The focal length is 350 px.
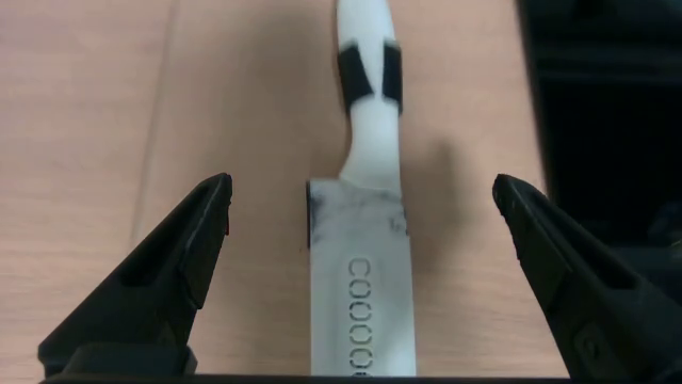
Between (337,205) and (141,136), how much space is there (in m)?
0.11

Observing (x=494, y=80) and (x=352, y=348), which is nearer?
(x=352, y=348)

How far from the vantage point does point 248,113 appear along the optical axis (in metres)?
0.19

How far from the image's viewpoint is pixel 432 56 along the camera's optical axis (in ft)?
0.68

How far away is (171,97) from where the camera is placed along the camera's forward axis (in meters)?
0.19

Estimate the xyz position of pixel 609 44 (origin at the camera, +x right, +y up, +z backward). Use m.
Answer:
(0.167, 0.090, -0.216)

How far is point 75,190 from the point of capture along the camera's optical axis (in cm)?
17.4

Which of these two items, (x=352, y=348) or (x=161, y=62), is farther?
(x=161, y=62)

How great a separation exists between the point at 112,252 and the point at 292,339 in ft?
0.31

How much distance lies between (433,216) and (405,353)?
0.07m

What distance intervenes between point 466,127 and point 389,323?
113mm

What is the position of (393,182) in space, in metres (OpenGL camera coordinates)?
(0.026, 0.003, -0.168)

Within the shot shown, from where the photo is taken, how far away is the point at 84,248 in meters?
0.17

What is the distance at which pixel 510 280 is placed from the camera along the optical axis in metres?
0.17

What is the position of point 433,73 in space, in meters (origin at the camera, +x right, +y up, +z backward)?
(0.054, 0.068, -0.204)

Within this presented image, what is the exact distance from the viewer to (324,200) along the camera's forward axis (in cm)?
16.6

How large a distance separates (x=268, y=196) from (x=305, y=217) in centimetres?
2.2

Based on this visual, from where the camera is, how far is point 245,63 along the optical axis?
20.1 centimetres

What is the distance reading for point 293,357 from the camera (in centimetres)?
15.6

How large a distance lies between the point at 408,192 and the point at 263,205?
0.244 feet

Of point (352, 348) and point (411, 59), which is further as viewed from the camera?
point (411, 59)
